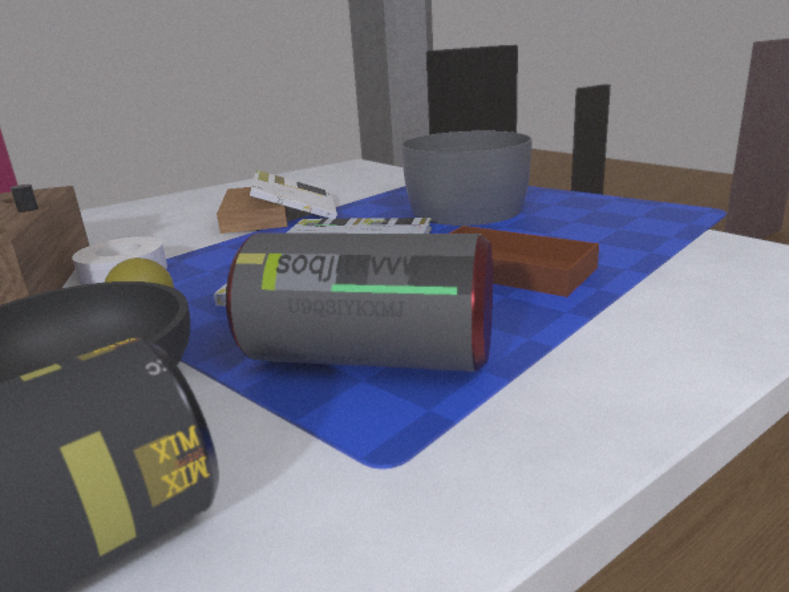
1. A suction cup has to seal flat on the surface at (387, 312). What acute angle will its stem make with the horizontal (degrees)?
14
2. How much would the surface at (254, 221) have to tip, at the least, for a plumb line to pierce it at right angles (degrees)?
90
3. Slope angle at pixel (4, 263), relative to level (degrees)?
90
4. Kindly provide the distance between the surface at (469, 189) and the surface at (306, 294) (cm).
26.8
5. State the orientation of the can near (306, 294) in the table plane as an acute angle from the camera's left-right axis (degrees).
13
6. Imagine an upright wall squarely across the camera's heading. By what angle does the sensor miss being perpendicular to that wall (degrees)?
67
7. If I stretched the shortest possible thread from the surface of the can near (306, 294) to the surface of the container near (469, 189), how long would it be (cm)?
20.0
